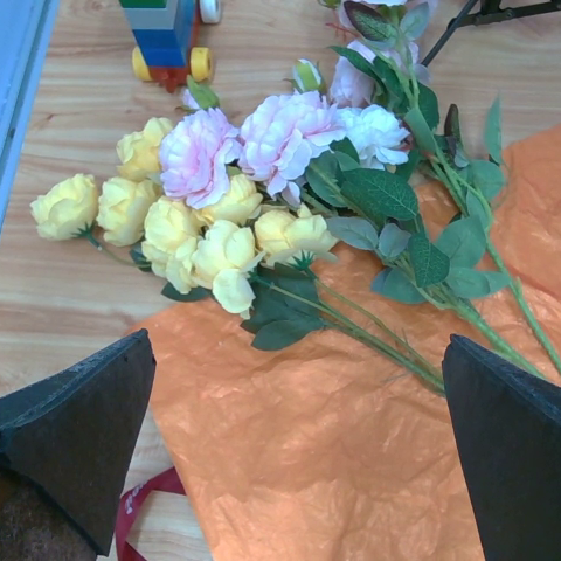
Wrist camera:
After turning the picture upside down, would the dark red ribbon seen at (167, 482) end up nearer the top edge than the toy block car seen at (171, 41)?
yes
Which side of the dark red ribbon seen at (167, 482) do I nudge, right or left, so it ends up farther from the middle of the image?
right
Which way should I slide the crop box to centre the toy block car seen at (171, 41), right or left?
left
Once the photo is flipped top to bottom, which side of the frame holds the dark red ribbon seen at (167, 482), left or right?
left
